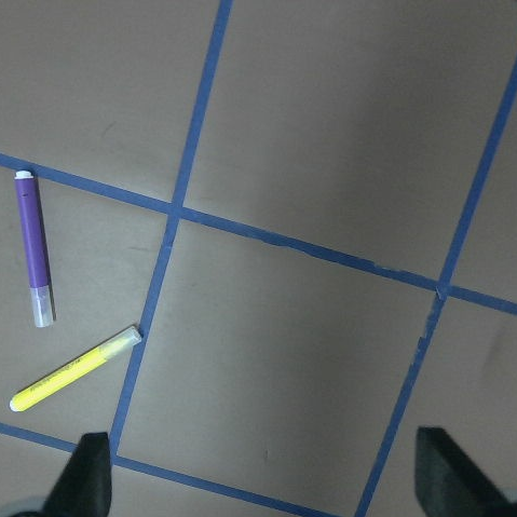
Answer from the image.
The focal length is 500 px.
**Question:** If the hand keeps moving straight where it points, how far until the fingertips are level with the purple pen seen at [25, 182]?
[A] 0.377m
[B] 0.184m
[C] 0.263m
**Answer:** [C] 0.263m

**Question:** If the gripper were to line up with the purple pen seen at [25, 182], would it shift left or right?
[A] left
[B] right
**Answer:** [A] left

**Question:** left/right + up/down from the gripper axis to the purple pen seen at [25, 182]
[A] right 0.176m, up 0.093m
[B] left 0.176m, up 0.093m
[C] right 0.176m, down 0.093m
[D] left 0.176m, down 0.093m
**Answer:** [B] left 0.176m, up 0.093m

